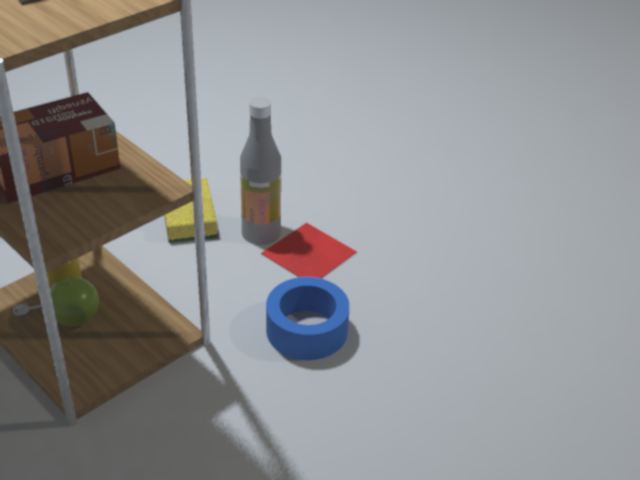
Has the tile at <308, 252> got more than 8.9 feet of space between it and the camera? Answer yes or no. no
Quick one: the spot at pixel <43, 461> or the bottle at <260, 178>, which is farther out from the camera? The bottle at <260, 178> is the farther one.
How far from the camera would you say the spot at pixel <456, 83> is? That's 5.9 feet.
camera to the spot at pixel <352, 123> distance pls 5.5 feet.
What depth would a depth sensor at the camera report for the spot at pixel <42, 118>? About 3.5 feet from the camera.
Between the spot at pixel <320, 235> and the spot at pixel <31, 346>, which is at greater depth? The spot at pixel <320, 235> is the farther one.
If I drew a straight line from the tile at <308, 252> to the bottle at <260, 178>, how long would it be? Estimated: 0.5 feet.
